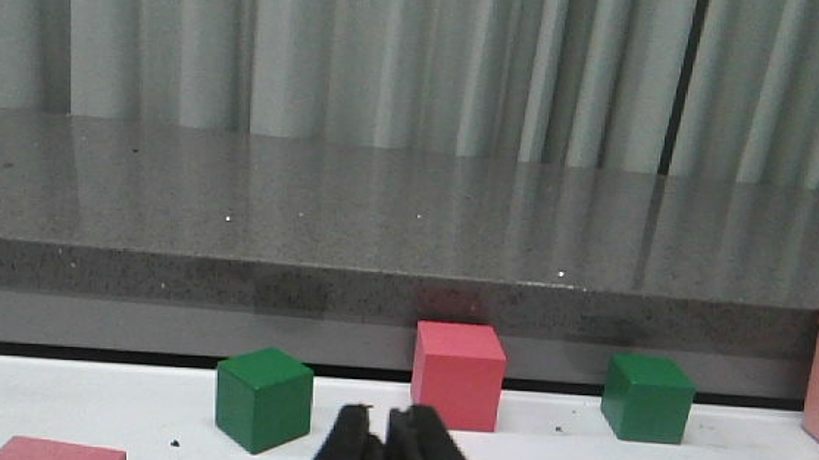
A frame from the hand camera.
Looking at the green cube at (265, 385), how wide is it? Roughly is fine.
=> 6 cm
Guess how far the green cube at (265, 385) is from the lens. Roughly is fine.
=> 47 cm
